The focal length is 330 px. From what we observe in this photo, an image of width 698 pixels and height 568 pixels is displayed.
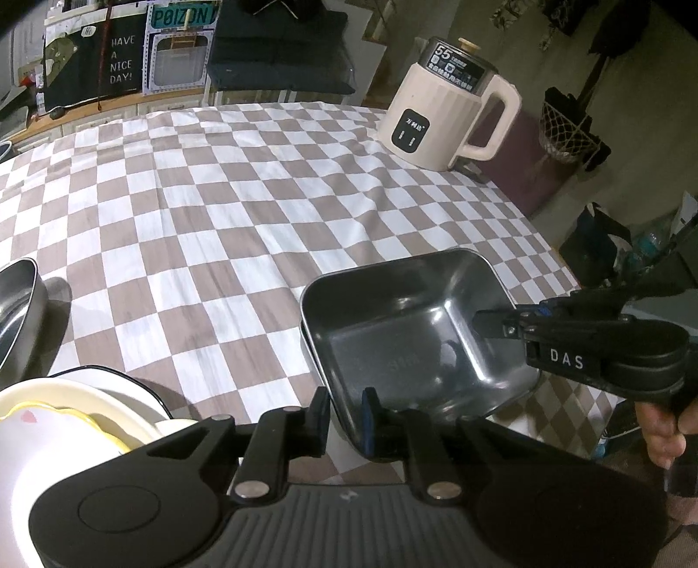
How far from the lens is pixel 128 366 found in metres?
0.20

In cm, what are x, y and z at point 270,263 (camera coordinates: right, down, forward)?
(-7.1, -5.1, 29.0)

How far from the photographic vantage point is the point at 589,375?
0.11m

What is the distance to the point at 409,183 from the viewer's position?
446 mm

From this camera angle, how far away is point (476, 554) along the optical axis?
0.04 meters

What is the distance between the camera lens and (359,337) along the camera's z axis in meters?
0.22

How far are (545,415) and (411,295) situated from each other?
0.753 feet

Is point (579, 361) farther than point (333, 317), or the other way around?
point (333, 317)

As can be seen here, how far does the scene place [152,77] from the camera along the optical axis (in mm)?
1176

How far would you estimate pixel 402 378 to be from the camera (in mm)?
214

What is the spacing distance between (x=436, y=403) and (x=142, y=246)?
28.1cm

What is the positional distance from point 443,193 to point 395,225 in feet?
0.48

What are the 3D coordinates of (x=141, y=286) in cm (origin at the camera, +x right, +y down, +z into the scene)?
(-17.4, -2.8, 23.4)

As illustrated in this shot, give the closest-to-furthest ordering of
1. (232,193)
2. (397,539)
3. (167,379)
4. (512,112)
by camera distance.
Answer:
1. (397,539)
2. (167,379)
3. (232,193)
4. (512,112)

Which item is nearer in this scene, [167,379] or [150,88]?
[167,379]

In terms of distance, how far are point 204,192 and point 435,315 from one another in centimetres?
26.9

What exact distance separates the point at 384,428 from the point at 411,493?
43 mm

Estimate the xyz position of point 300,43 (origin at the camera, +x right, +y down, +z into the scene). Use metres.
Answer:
(-0.279, -1.607, 1.384)

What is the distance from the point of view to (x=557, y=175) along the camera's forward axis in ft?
5.22

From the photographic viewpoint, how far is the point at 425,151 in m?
0.47

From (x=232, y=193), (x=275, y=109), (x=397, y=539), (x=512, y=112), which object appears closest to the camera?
(x=397, y=539)

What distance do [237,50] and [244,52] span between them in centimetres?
4.6

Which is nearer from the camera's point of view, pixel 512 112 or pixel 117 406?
pixel 117 406
